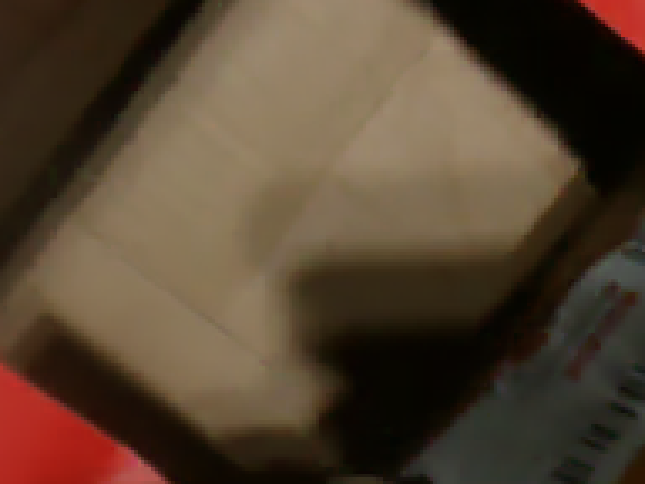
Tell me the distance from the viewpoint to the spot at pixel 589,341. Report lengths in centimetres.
About 23.1 cm.
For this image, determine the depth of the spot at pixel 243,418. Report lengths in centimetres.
About 39.2 cm.
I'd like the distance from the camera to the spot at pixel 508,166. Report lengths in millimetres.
About 387 mm.
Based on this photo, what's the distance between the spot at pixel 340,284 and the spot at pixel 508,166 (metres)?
About 0.051 m.
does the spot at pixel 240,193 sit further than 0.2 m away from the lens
Yes.
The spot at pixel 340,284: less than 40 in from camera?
Yes.
